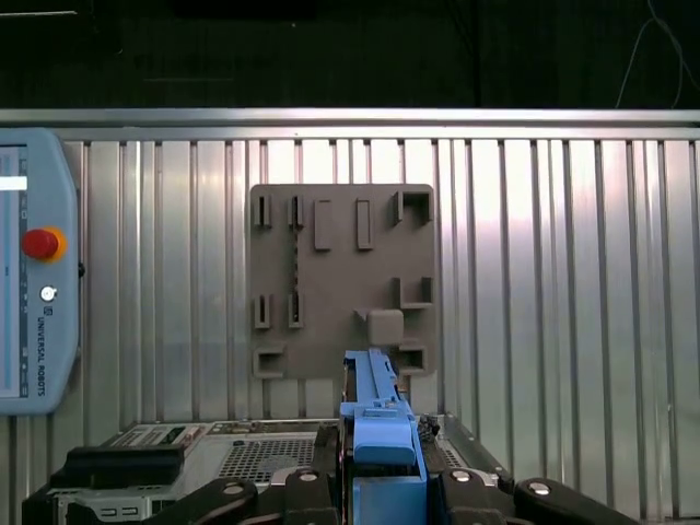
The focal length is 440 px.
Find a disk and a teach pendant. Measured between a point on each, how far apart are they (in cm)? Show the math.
Disk: at (378, 431), depth ≈ 13.4 cm
Teach pendant: at (34, 273), depth ≈ 43.6 cm
Offset across the image ≈ 33.2 cm
Depth offset = 43.6 - 13.4 = 30.2 cm
Straight-line distance = sqrt(offset across the image^2 + depth offset^2) = sqrt(33.2^2 + 30.2^2) = 44.9 cm
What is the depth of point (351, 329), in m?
0.48
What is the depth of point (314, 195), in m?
0.48
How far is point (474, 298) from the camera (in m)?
0.50
